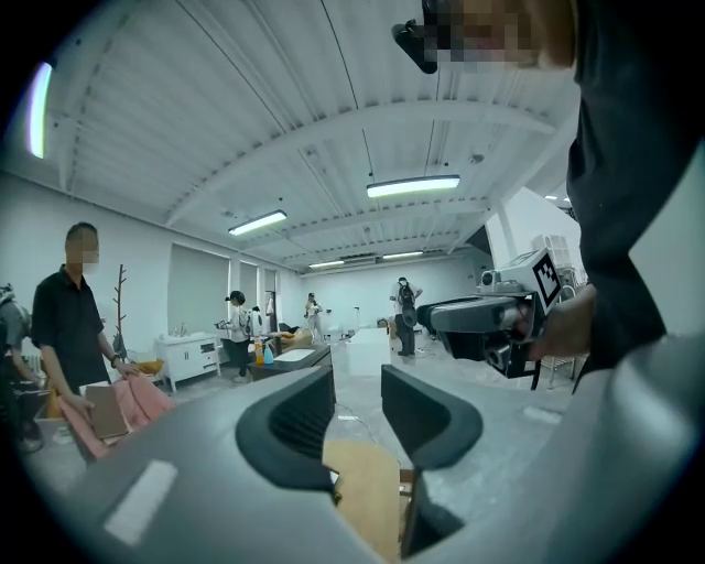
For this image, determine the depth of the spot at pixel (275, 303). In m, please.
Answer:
approximately 4.92 m
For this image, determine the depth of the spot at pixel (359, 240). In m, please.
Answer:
approximately 4.33 m
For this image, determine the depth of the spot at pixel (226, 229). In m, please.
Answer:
approximately 2.83 m
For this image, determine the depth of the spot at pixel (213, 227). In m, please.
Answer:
approximately 2.62 m
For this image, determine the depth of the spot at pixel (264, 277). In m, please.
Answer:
approximately 4.63 m
